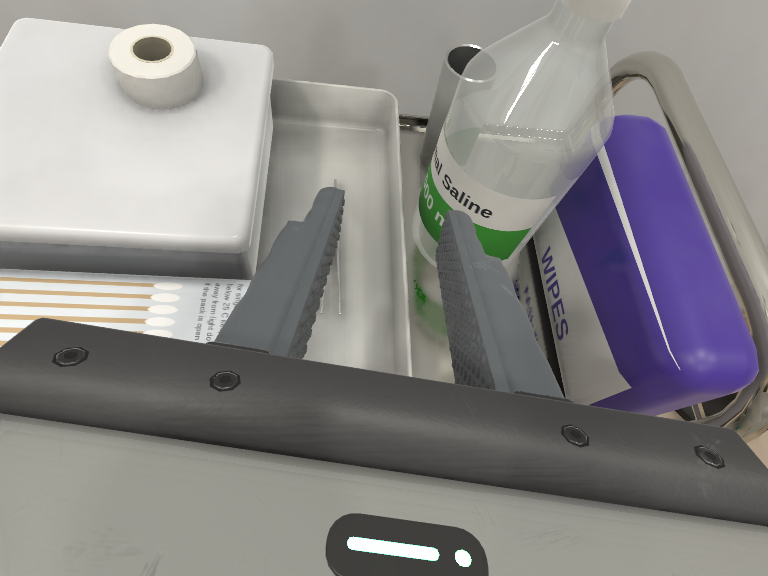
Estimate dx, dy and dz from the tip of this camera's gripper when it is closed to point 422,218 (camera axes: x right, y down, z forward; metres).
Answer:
(0.025, -0.023, 0.132)

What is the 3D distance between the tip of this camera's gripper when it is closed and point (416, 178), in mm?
211

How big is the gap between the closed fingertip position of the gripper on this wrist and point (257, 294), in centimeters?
10.3

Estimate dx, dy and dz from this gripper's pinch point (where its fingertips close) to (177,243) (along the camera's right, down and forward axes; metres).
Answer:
(-0.123, 0.004, 0.053)

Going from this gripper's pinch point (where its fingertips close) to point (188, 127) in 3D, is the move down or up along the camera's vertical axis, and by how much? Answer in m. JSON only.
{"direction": "up", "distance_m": 0.075}

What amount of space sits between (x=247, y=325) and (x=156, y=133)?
0.789 feet

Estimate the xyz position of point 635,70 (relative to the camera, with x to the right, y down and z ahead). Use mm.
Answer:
(199, -172, 355)

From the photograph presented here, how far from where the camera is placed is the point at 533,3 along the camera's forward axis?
43.4cm

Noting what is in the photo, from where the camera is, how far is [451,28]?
1.491 ft

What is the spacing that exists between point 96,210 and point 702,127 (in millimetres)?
383

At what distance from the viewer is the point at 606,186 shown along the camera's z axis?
0.923 feet

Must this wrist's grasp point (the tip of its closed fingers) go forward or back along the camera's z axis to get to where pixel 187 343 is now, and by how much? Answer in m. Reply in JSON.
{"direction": "back", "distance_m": 0.128}

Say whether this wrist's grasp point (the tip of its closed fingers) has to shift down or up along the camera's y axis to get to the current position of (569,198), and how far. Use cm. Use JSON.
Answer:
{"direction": "up", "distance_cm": 3.5}

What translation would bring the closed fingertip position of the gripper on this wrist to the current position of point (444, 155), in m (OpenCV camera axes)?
(0.034, -0.054, 0.075)

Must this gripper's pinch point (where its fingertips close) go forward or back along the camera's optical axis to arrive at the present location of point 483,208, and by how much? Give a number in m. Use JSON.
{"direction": "forward", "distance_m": 0.073}

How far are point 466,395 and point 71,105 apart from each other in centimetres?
32.6

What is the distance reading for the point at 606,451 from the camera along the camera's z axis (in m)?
0.074

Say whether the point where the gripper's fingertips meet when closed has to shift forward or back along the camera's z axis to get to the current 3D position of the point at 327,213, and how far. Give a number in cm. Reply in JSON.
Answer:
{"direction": "back", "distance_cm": 3.6}

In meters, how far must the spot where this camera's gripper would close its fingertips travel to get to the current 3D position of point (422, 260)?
0.162

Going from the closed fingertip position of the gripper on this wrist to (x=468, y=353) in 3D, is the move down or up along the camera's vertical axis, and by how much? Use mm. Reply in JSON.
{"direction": "down", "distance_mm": 48}
